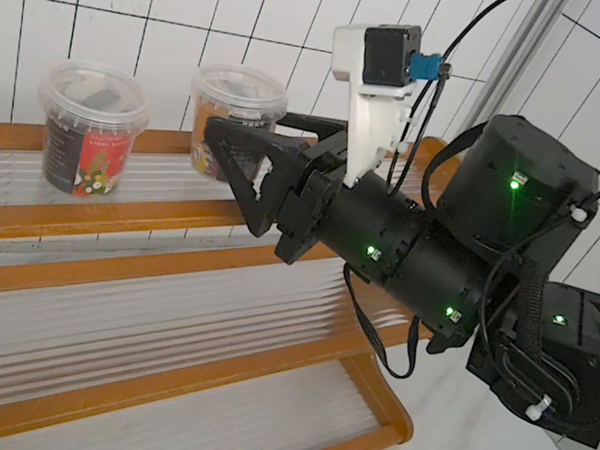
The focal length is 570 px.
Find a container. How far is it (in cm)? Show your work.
Position in the image: (95, 107)
Edges: (91, 62), (97, 195)
Apparent size = sqrt((97 - 91)^2 + (195 - 62)^2) = 133 px
Physical size: about 8.3 cm
Distance from the camera = focal length * physical size / apparent size = 570 * 8.3 / 133 = 35.6 cm
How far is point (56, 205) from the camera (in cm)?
36.0
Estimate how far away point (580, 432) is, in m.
0.30
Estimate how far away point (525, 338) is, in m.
0.29
